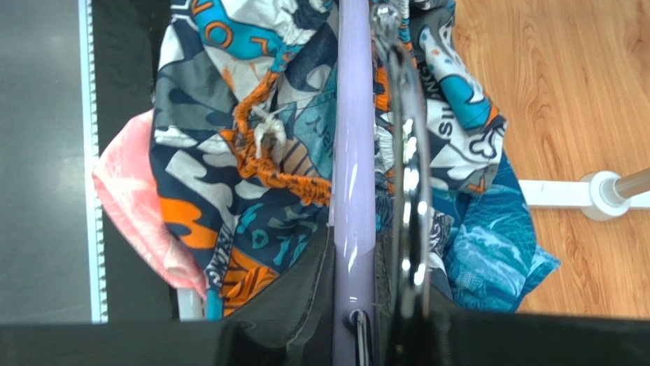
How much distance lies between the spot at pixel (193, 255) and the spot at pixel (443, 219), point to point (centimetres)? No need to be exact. 20 cm.
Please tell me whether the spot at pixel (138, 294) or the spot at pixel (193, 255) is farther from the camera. The spot at pixel (138, 294).
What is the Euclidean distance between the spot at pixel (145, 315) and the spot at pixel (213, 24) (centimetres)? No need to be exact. 28 cm.
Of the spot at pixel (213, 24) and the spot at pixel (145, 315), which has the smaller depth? The spot at pixel (213, 24).
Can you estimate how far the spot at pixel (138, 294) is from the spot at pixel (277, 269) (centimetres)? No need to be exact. 16 cm.
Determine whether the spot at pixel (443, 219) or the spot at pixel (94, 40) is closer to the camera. The spot at pixel (443, 219).
